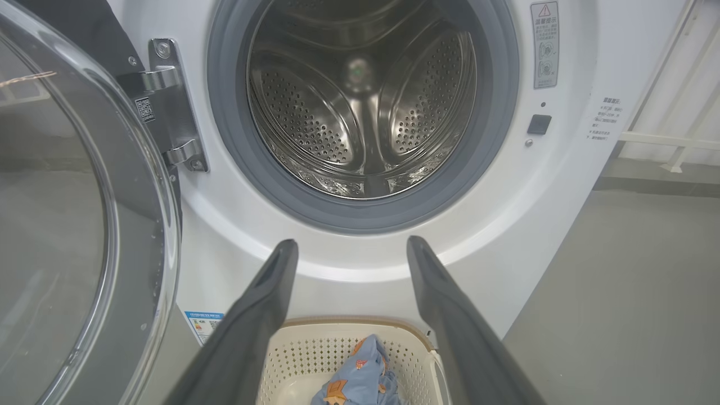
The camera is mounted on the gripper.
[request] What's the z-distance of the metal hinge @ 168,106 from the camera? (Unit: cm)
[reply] 25.6
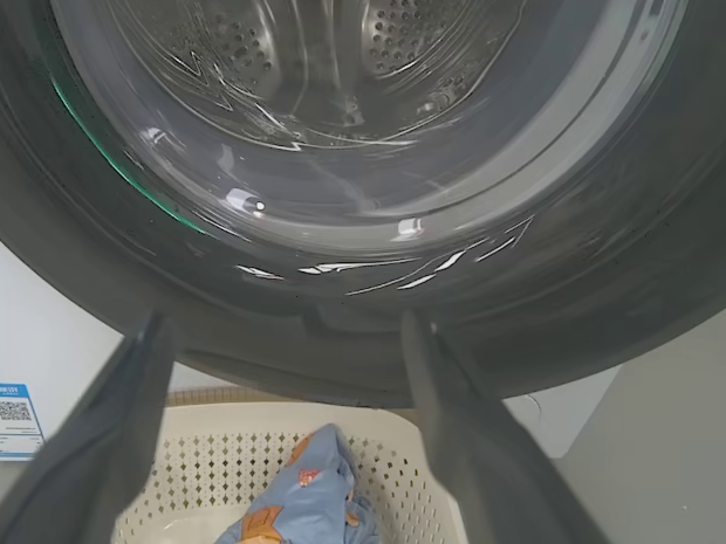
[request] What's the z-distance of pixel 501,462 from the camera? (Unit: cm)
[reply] 7.6
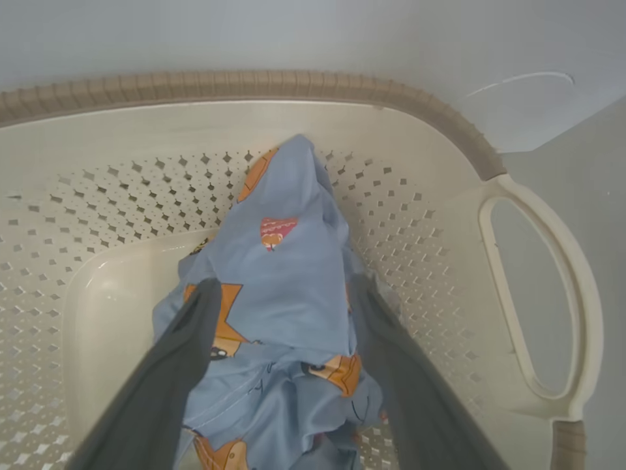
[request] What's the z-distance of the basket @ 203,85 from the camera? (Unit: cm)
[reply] 13.0
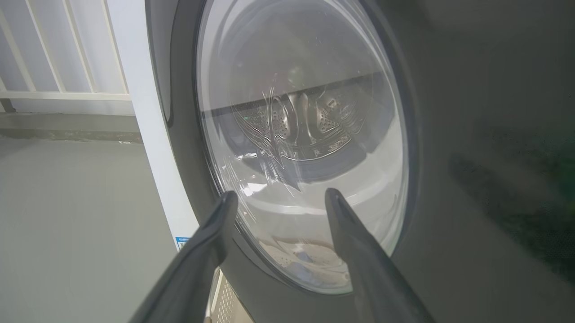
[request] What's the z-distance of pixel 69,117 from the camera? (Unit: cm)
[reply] 117.2
